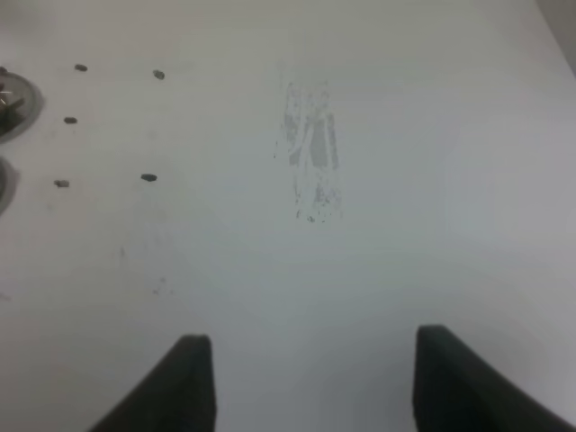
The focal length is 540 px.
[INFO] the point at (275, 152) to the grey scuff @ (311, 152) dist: 3 centimeters
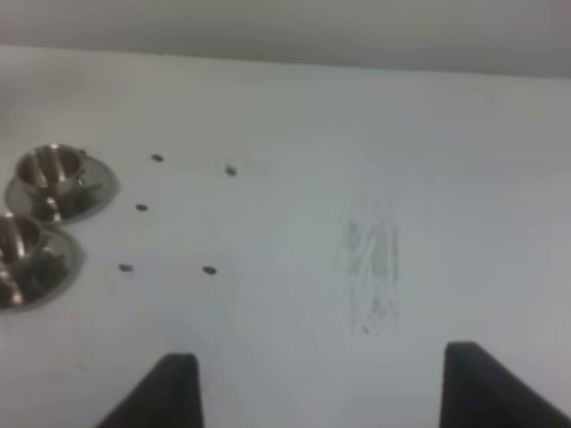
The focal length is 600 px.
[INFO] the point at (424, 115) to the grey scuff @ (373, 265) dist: 24 centimeters
